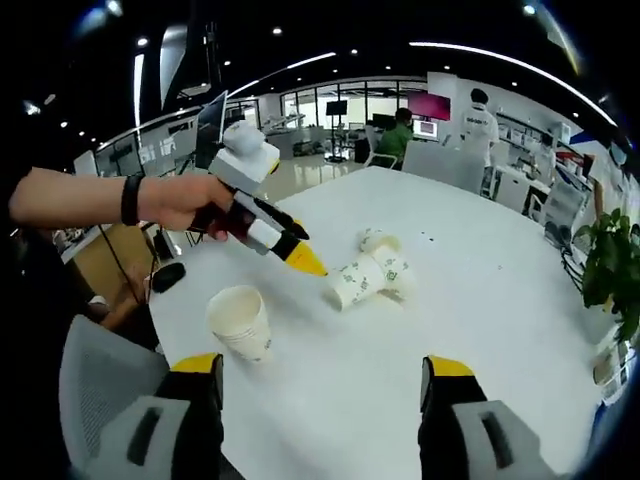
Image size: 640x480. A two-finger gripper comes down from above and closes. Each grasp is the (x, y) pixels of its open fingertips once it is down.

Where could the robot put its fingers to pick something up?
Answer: [[214, 342], [272, 310]]

